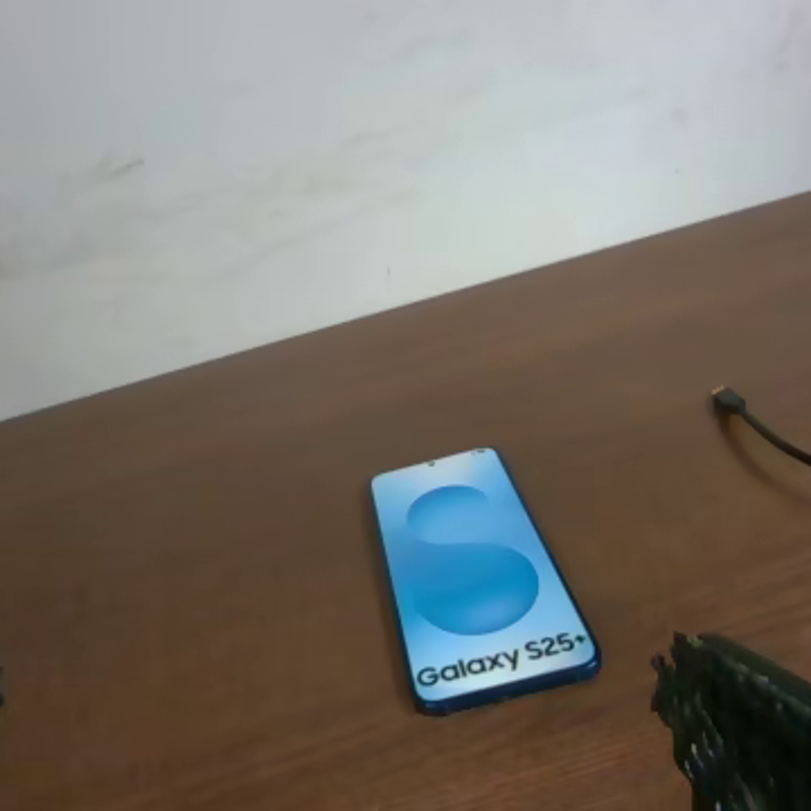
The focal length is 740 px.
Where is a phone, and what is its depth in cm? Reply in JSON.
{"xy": [501, 643], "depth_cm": 29.9}
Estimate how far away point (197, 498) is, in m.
0.455
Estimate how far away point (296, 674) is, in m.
0.319
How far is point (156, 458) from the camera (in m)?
0.511
